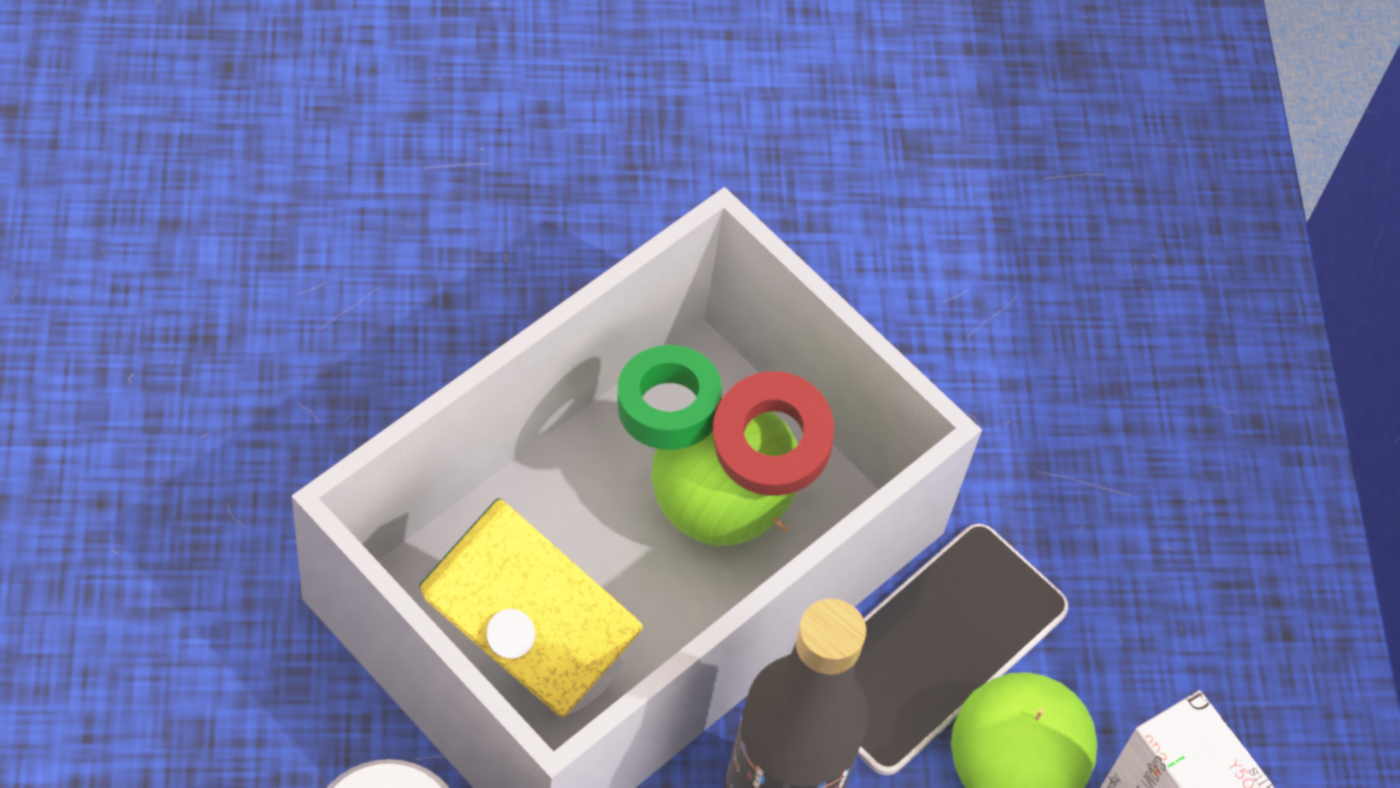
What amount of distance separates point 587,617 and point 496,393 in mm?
134

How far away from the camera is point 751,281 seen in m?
1.44

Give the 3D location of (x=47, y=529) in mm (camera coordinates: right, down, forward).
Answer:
(-358, 74, 1415)

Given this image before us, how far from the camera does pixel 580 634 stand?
1.33 meters

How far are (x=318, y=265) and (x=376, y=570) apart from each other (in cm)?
28.8

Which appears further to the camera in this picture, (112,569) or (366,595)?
(112,569)

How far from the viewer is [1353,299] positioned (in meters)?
1.87

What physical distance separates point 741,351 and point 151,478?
344 mm

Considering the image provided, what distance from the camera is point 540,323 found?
1369 millimetres

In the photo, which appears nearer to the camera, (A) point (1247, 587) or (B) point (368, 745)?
(B) point (368, 745)

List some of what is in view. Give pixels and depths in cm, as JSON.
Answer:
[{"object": "phone", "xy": [948, 641], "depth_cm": 142.0}]

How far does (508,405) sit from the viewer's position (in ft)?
4.58

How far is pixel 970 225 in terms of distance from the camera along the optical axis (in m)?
1.57

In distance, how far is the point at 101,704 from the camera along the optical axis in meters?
1.37

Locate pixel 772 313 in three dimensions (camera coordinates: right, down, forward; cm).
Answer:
(4.1, -4.5, 144.6)

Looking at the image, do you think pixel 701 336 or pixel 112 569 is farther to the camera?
pixel 701 336

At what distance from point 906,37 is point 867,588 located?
0.40 meters

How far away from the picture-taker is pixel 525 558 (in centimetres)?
131.8
